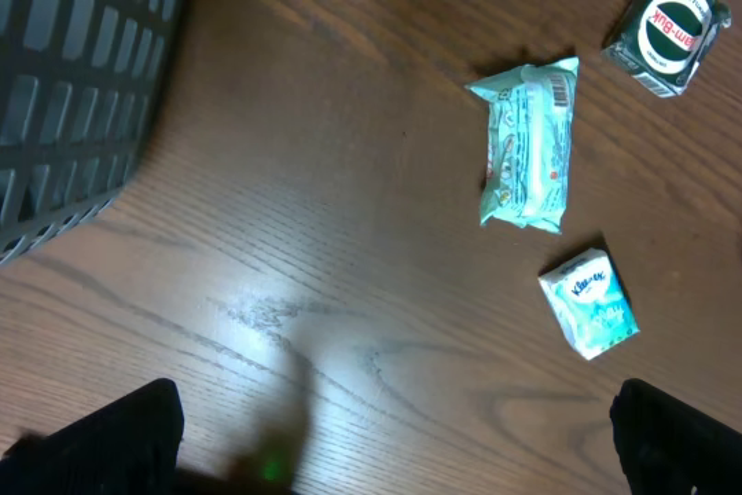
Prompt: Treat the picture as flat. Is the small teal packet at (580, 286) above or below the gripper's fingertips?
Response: above

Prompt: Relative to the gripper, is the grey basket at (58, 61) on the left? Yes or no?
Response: yes

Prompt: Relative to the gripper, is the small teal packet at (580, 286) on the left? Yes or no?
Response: no

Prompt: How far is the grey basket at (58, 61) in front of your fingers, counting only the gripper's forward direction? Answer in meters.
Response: 0.112

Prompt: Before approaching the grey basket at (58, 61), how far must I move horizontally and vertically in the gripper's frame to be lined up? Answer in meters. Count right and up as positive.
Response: -0.128, 0.062

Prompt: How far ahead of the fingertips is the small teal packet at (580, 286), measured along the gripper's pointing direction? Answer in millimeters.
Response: 222

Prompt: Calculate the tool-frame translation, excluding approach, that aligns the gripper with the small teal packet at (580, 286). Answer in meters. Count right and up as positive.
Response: 0.142, -0.103

